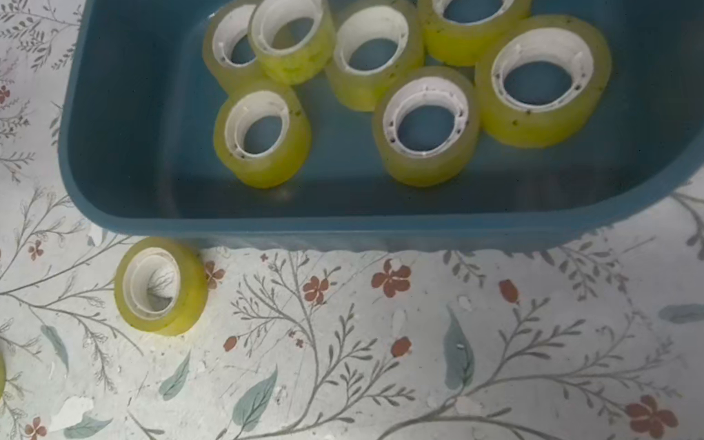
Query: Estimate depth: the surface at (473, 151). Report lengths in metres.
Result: 0.224
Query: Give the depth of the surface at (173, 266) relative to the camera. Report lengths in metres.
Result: 0.230
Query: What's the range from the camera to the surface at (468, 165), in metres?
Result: 0.228
